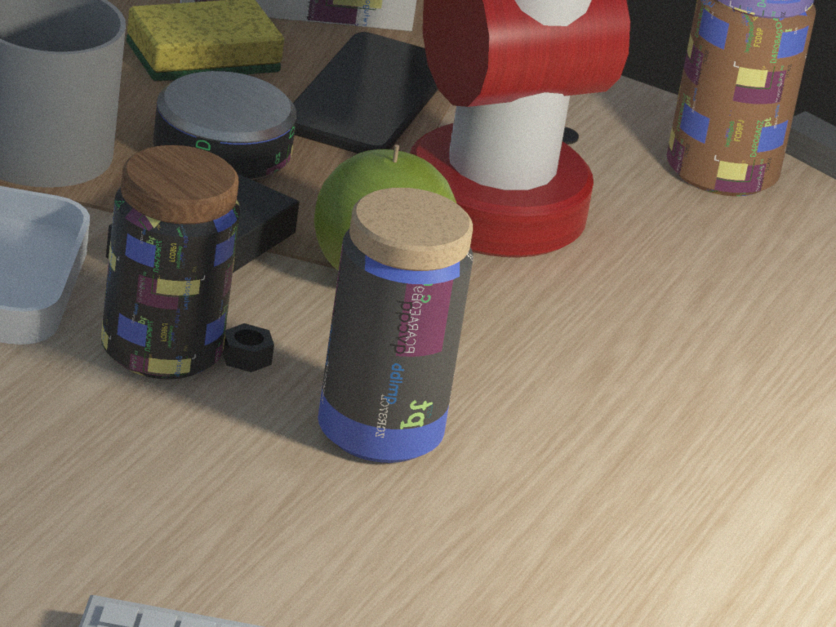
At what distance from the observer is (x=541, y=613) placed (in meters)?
1.67

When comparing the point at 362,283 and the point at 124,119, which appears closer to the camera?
the point at 362,283

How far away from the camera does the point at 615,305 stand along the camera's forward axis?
193.1cm

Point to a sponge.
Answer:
(204, 38)

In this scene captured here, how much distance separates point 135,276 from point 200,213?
0.05m

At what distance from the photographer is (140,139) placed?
2.02 metres

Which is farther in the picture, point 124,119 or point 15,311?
point 124,119

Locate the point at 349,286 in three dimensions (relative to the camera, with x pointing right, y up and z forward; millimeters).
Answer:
(-36, 14, 1714)

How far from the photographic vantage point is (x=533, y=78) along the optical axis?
6.265 feet

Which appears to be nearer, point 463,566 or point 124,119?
point 463,566

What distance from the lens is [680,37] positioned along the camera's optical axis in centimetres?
252.2

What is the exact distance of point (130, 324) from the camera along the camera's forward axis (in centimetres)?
178.1

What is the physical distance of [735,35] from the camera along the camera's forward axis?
200.0 centimetres

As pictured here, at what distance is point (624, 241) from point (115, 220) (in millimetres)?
367

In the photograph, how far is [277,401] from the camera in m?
1.80

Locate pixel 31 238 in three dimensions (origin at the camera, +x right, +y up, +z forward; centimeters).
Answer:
(-22.3, 4.3, 190.2)

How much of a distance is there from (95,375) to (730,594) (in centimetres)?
36.6

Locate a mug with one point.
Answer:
(59, 90)

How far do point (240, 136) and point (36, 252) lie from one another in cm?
15.5
